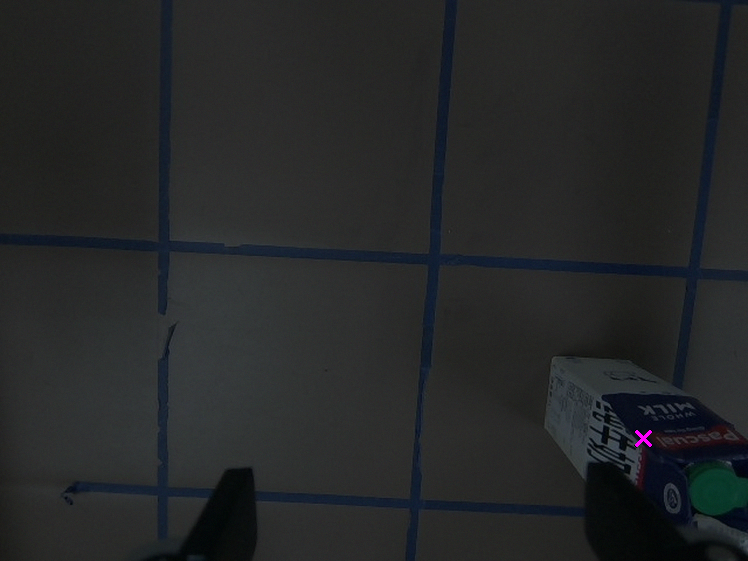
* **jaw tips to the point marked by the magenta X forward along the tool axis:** 18.2 cm
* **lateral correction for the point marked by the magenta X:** Right
